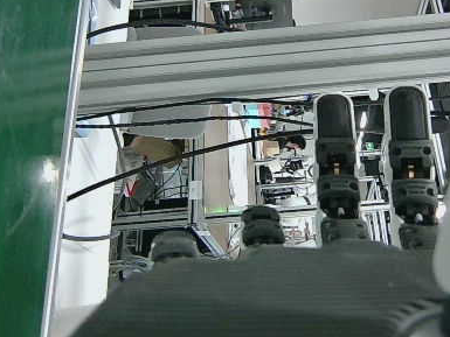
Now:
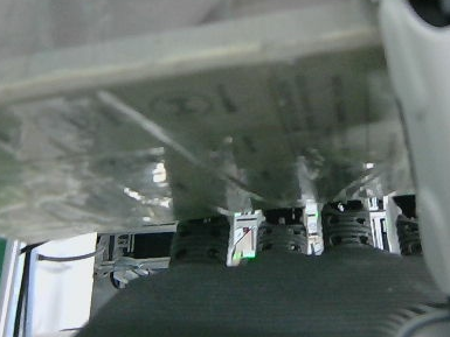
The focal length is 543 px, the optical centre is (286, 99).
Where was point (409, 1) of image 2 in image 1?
moved
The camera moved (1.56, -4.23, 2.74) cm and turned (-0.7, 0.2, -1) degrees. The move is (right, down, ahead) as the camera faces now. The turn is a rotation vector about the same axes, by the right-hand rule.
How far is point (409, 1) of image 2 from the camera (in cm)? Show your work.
In image 1: it moved, so can't triangulate
Depth: about 7.8 cm
